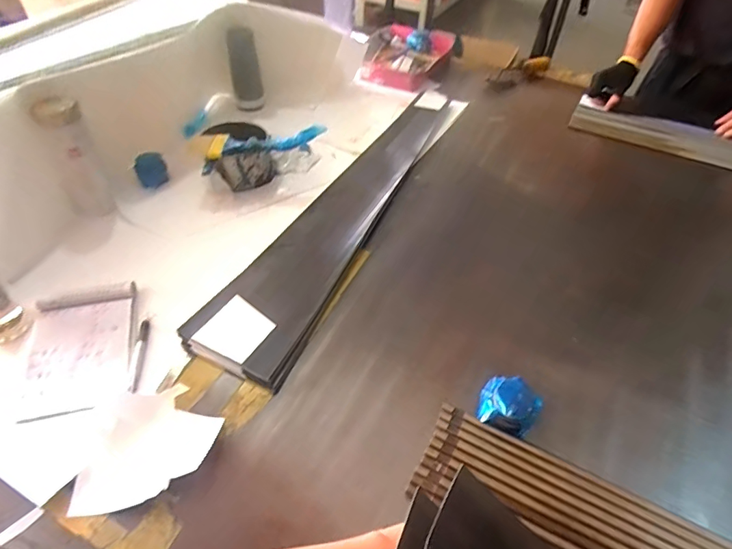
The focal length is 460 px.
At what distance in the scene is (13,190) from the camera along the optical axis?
34.35 inches

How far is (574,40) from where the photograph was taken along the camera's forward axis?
95.97 inches

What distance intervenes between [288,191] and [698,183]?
93.0 cm

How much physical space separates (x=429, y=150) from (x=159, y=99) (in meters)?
0.641

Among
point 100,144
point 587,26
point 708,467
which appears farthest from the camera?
point 587,26

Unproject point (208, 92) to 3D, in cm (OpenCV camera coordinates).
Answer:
(-41.0, -47.6, 120.2)

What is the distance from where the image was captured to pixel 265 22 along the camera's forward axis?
115.3 cm

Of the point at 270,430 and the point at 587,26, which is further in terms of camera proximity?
the point at 587,26

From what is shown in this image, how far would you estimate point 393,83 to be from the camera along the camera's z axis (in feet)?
4.399

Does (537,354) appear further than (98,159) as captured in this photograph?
No

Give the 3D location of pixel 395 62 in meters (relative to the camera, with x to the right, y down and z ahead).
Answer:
(0.088, -0.644, 1.398)

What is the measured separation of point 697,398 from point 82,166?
1155 millimetres

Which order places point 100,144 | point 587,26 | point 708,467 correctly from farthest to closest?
point 587,26, point 100,144, point 708,467

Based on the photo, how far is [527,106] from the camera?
1.257m

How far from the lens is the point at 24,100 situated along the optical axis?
2.730 feet

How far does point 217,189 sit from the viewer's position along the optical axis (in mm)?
985

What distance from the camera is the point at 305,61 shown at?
1.260 m

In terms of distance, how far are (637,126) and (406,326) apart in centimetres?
91.8

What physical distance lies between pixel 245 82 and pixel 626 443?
3.831 ft

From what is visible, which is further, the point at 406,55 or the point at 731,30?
the point at 406,55

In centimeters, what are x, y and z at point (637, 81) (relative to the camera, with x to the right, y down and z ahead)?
(80.4, -57.1, 136.0)

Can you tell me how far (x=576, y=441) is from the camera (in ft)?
1.976

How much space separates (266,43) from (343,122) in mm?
282
